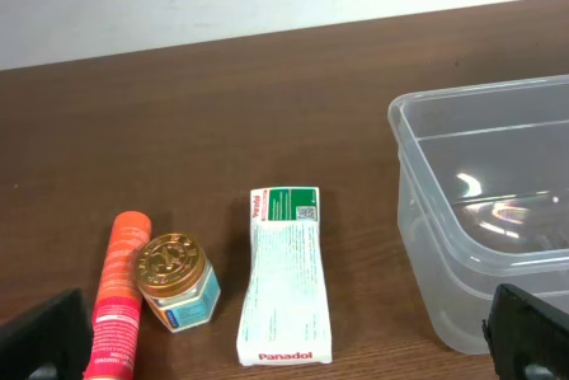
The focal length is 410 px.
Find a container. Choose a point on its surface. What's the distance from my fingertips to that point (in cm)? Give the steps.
Where the fingertips would meet: pixel (289, 309), depth: about 9.5 cm
Container: pixel (178, 282), depth: about 23.0 cm
Forward = object depth - fingertip depth = 23.0 - 9.5 = 13.5 cm
Right of the fingertips: about -6.4 cm
Down from the fingertips: about 3.3 cm
Distance = sqrt(forward^2 + right^2 + down^2) = sqrt(13.5^2 + (-6.4)^2 + 3.3^2) = 15.3 cm
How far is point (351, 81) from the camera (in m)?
0.47
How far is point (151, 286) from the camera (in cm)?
23.1
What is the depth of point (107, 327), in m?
0.23
